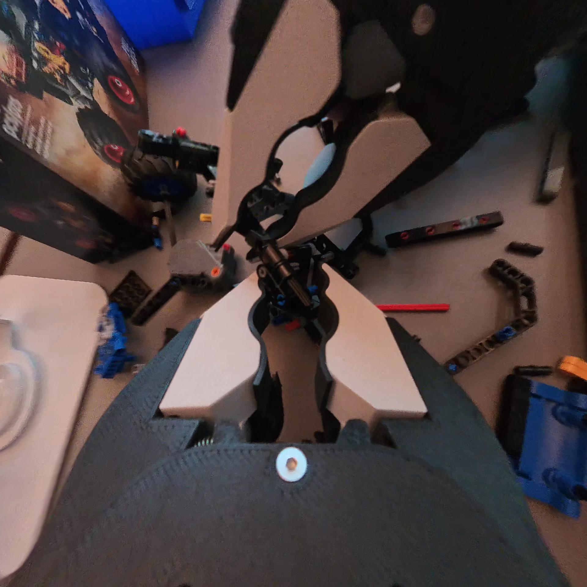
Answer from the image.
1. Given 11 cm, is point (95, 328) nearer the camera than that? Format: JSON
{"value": false}
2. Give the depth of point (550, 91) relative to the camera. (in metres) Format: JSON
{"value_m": 0.179}
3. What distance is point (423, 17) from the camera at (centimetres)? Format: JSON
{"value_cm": 7.0}
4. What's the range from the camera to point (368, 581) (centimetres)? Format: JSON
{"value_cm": 3.6}
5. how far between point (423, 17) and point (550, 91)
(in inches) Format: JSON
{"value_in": 7.8}
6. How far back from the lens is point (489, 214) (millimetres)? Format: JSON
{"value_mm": 158}
